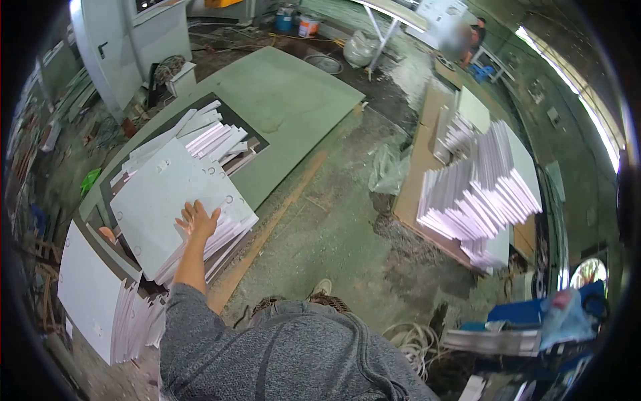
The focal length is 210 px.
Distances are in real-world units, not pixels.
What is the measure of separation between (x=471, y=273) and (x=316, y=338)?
1.82m

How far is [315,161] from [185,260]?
1212 millimetres

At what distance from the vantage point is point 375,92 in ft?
6.51

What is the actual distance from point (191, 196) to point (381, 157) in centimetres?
143.1

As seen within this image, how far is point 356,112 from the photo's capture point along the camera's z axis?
5.546 ft

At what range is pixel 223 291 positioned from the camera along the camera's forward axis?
3.300ft

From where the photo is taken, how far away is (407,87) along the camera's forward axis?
2.14 meters

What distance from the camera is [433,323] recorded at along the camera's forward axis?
3.434 ft

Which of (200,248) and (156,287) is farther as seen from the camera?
(156,287)

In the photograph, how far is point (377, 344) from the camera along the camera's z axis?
23.0 cm

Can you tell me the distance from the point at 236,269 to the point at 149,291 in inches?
23.70

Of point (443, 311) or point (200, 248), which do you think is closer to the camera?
point (200, 248)

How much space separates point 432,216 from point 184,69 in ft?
7.19

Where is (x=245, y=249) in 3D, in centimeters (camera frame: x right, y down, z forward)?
(-43.4, 30.7, 112.6)

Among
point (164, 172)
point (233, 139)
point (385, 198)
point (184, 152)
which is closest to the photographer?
point (164, 172)

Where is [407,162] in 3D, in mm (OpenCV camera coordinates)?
(663, -262, 1444)

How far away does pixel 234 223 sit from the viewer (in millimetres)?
669

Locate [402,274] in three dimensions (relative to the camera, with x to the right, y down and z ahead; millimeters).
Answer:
(570, 528, 1258)

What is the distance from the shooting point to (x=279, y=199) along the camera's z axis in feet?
4.27

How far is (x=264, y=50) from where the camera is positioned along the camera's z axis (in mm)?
1380

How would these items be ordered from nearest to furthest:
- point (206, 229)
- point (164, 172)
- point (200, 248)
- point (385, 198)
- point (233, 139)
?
point (200, 248) → point (206, 229) → point (164, 172) → point (233, 139) → point (385, 198)

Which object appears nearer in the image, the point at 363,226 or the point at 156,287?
the point at 156,287

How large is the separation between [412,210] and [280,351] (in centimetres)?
129.4
